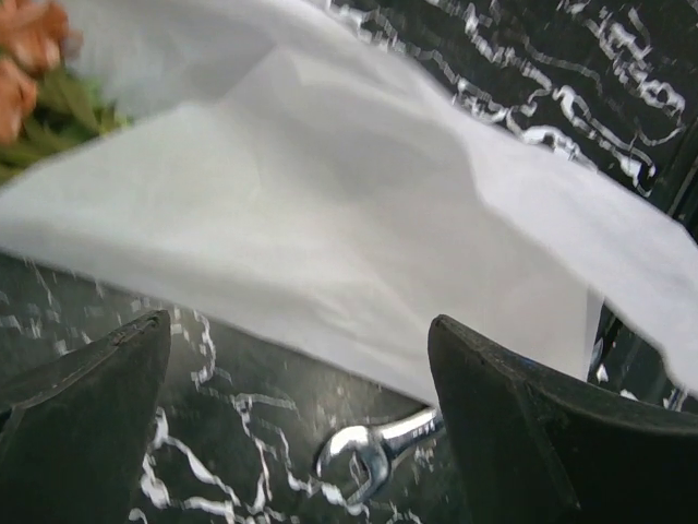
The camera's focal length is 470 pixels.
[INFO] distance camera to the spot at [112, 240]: 226 mm.
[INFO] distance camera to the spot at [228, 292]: 272 mm.
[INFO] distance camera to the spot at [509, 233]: 353 mm.
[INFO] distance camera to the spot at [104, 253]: 230 mm.
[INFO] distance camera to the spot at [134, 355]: 112 mm.
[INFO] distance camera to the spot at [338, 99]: 349 mm.
